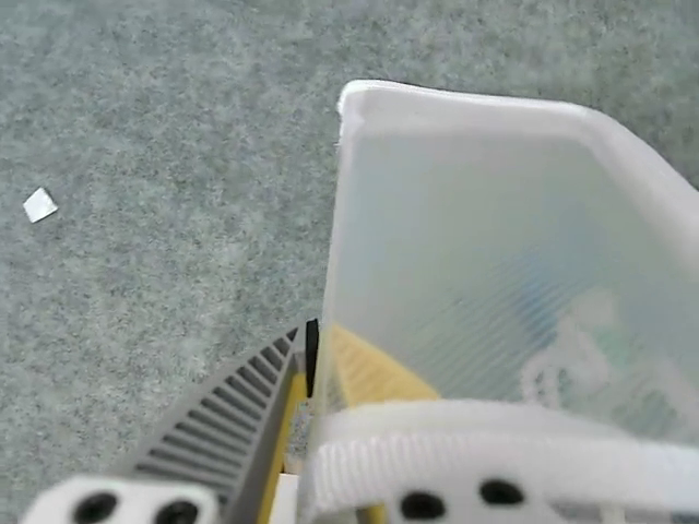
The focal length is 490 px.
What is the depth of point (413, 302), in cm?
18.8
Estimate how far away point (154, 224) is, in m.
0.237
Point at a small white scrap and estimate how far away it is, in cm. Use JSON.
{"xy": [39, 206], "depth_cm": 23.5}
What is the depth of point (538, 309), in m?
0.194
